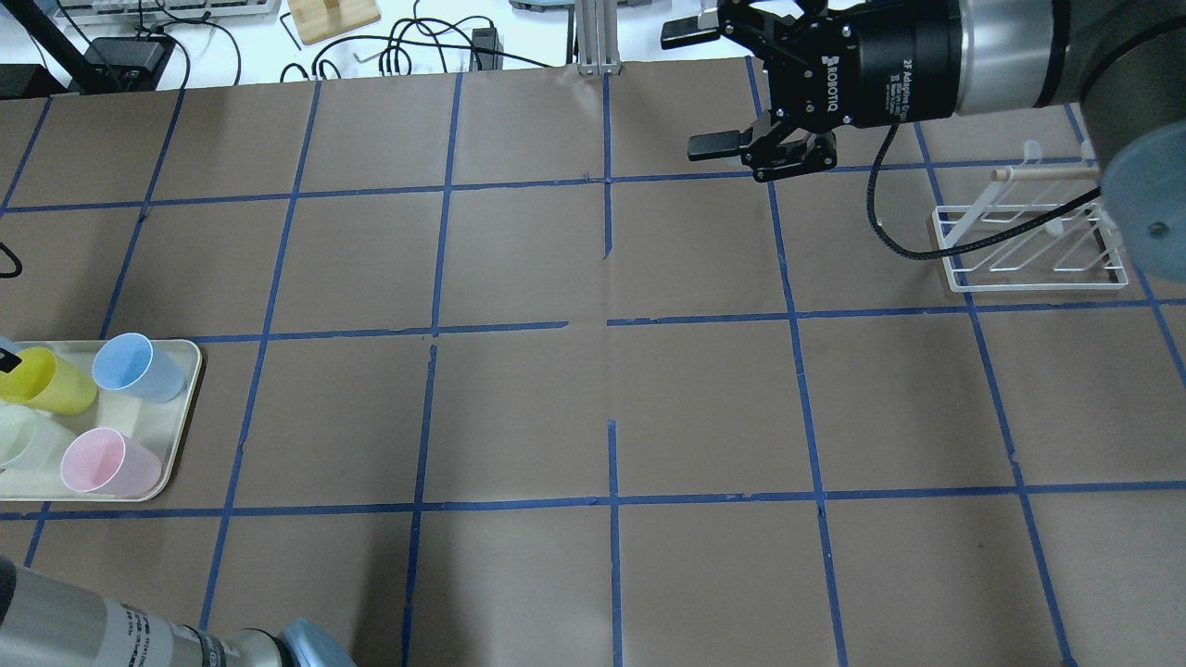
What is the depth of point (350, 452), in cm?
83.1
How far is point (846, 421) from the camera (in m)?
0.809
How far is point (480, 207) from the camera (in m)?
0.977
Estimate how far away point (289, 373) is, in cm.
87.7
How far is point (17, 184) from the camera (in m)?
1.046
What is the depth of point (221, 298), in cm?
94.0
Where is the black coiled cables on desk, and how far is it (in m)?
(475, 33), 1.214 m
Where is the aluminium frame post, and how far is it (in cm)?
(597, 29), 98.8 cm
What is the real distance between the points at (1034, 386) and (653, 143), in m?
0.618
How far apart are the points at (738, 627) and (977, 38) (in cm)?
61.1
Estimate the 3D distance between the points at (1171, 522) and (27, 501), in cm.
138.8
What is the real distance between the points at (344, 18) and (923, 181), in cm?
108.9
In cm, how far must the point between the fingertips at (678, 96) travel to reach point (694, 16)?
6.0
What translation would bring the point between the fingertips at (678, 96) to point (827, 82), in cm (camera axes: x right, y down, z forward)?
9.0, 0.6, -4.2
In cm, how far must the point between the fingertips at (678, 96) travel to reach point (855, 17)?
12.1
